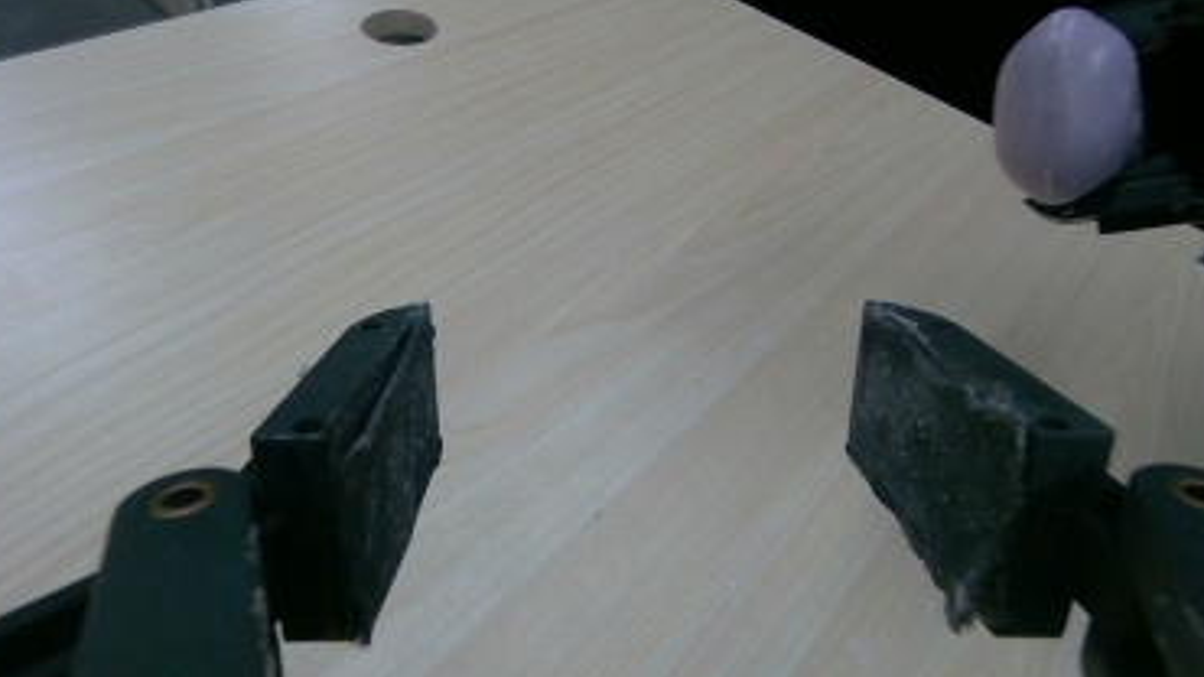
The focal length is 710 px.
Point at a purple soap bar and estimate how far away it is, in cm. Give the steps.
Location: (1068, 96)
Edges: (1067, 8), (1067, 200)
Span in pixels = 200 - 8 = 192 px
Real span ≈ 5.2 cm
Depth = focal length * real span / span in pixels = 710 * 5.2 / 192 = 19.2 cm
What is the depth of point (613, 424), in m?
0.282
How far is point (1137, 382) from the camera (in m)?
0.343
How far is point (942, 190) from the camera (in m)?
0.435
